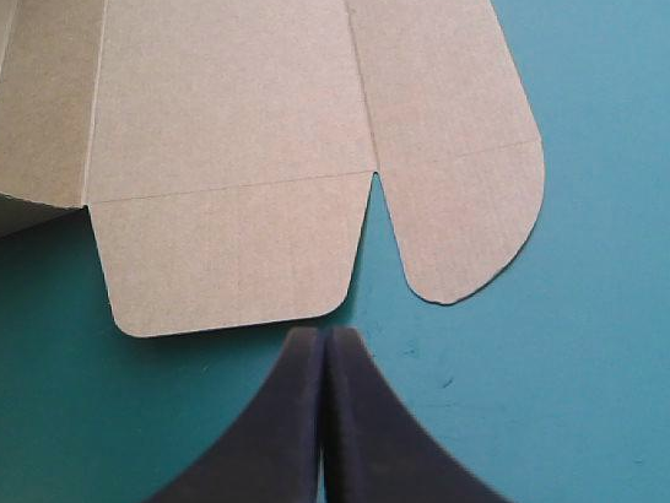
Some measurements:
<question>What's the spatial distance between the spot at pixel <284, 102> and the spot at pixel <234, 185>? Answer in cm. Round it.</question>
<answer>7</answer>
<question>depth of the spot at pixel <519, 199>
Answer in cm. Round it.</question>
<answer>36</answer>
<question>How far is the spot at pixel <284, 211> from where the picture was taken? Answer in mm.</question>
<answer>370</answer>
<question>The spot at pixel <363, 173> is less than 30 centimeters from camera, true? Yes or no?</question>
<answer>no</answer>
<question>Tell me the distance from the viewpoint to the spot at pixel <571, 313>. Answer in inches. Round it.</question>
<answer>13</answer>
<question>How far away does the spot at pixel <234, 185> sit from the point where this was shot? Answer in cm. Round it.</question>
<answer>38</answer>
